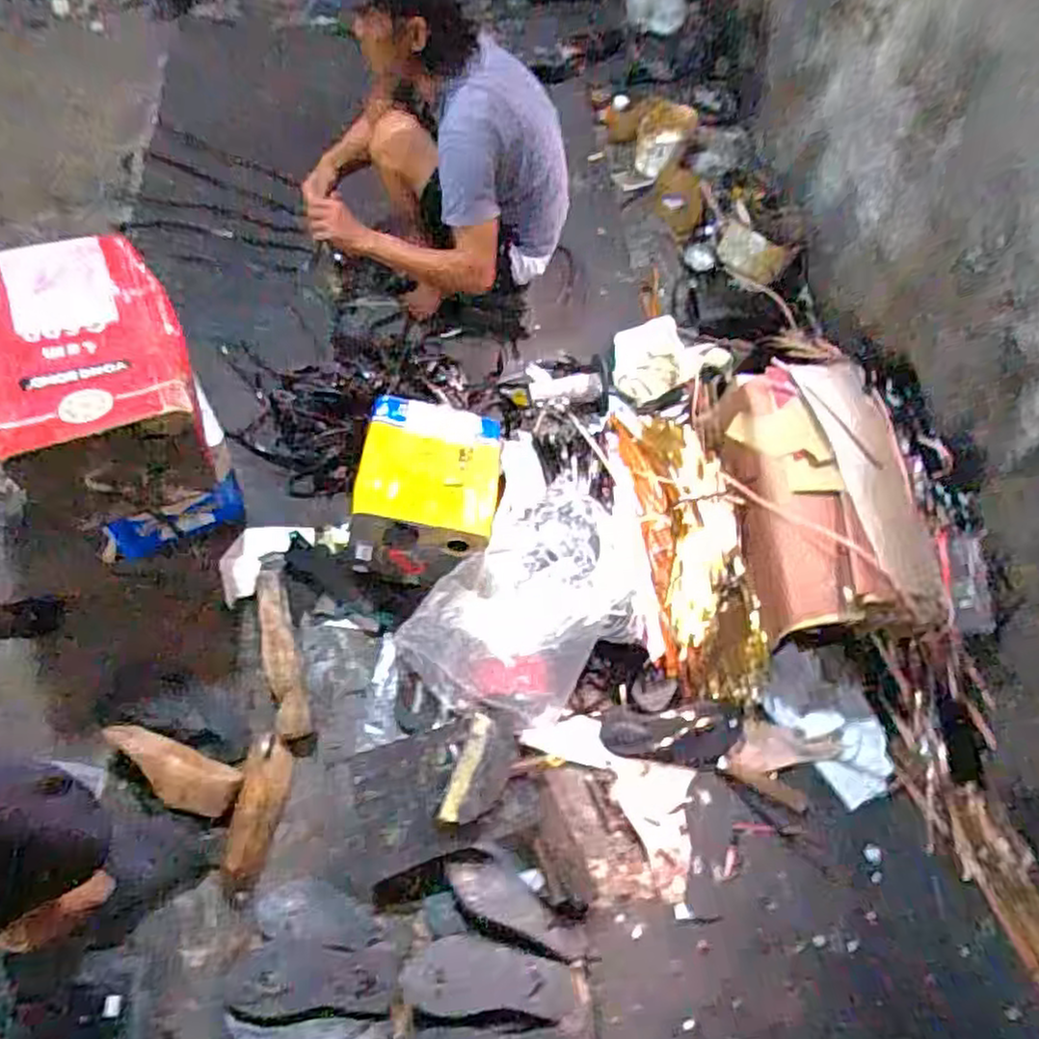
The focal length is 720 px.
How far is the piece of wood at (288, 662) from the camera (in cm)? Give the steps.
Endpoints: (267, 565), (296, 742)
True size: about 32.2 cm
Size in the image = sqrt((296 - 267)^2 + (742 - 565)^2) = 179 px
Depth = focal length * true size / size in the image = 720 * 32.2 / 179 = 129.5 cm
